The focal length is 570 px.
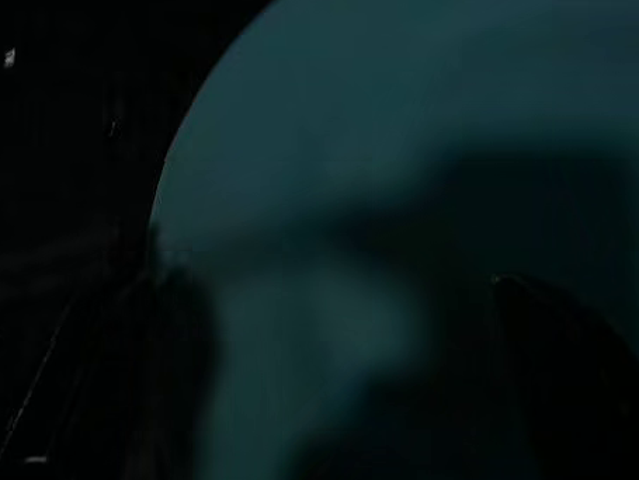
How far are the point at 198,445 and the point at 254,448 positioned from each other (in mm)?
14

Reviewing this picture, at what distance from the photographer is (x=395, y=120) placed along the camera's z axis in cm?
15.3

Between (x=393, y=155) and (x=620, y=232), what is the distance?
56 millimetres

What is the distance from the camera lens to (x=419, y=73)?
155mm

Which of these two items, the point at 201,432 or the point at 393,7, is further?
the point at 393,7

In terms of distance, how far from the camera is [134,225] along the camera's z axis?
0.499ft

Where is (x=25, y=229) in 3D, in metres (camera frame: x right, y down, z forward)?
(-0.085, -0.003, 0.159)

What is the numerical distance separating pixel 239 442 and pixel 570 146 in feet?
0.351

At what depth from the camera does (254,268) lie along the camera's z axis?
0.140 meters

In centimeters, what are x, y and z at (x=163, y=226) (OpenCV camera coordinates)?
(-3.8, -0.3, 13.7)

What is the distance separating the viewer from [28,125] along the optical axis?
0.175 metres

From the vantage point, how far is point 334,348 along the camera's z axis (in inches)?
5.20

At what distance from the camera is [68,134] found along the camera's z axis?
17.1 centimetres

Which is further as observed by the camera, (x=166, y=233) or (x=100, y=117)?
(x=100, y=117)

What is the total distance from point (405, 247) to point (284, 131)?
4.3cm

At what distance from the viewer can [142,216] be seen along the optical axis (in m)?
0.153

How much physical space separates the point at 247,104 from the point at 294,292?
51 mm

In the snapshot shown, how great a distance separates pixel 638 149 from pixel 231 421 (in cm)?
11.6

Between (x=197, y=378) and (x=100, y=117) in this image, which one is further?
(x=100, y=117)

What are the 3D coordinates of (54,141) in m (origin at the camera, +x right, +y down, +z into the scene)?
(-0.082, -0.031, 0.171)

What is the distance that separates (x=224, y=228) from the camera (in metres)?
0.140
